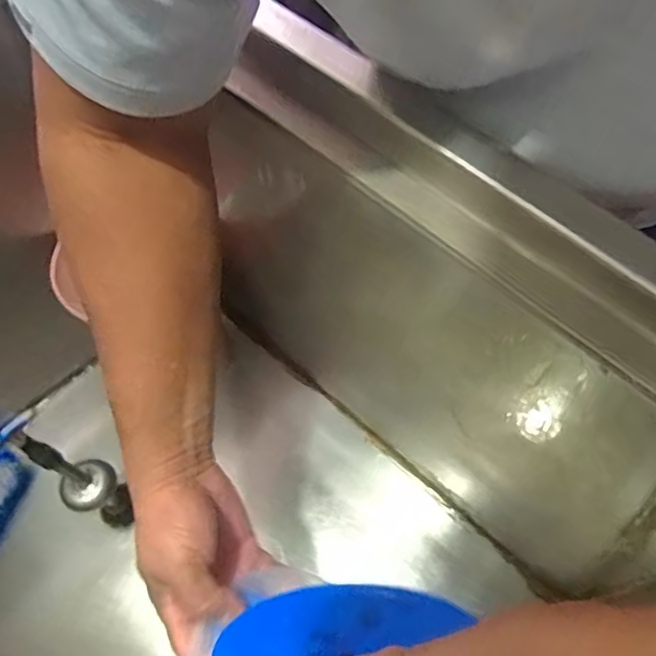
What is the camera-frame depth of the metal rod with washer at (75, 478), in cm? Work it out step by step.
Opposite edges: (11, 442), (130, 493)
Physical size parallel to the image plane: about 12.7 cm
Size in pixels = sqrt((130 - 11)^2 + (493 - 442)^2) = 129 px
Focal length: about 580 px
Distance = focal length * physical size / size in pixels = 580 * 12.7 / 129 = 57.1 cm
